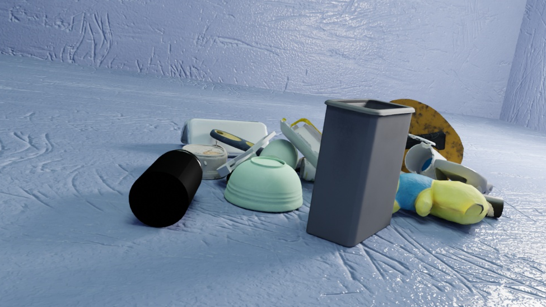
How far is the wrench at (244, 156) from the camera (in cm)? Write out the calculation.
Opposite edges: (218, 174), (275, 132)
Real span across the view ≈ 15.5 cm
Apparent span = √((275 − 218)² + (174 − 132)²) = 71 px
Focal length ≈ 510 px
Distance = focal length × real span / apparent span = 510 × 15.5 / 71 = 111.3 cm
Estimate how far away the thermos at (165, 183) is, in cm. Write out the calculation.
Opposite edges: (138, 219), (198, 159)
Real span across the view ≈ 14.0 cm
Apparent span = √((198 − 138)² + (219 − 159)²) = 85 px
Distance = focal length × real span / apparent span = 510 × 14.0 / 85 = 84.0 cm
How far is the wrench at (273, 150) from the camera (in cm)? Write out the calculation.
Opposite edges: (212, 129), (298, 160)
Real span across the view ≈ 21.5 cm
Apparent span = √((298 − 212)² + (160 − 129)²) = 91 px
Distance = focal length × real span / apparent span = 510 × 21.5 / 91 = 120.5 cm
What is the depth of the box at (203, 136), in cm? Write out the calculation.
Opposite edges: (181, 130), (267, 134)
Real span across the view ≈ 21.7 cm
Apparent span = √((267 − 181)² + (134 − 130)²) = 86 px
Distance = focal length × real span / apparent span = 510 × 21.7 / 86 = 128.7 cm
